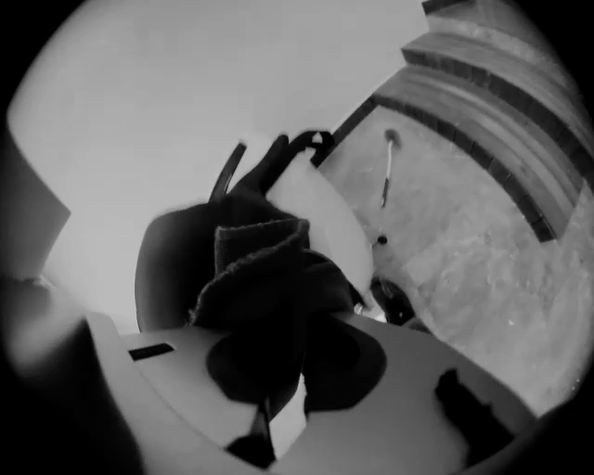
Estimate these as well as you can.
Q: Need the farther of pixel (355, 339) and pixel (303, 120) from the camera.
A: pixel (303, 120)
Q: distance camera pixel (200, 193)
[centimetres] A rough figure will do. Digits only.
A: 68
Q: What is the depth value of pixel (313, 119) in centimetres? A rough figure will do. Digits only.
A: 57
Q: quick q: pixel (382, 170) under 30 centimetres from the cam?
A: nope
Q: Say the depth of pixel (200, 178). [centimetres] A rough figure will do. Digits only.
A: 62
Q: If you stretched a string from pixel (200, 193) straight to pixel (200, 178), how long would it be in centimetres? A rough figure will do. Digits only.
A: 10
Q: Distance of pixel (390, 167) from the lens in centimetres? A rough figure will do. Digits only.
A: 56
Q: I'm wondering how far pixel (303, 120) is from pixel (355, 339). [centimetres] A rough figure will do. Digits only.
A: 80
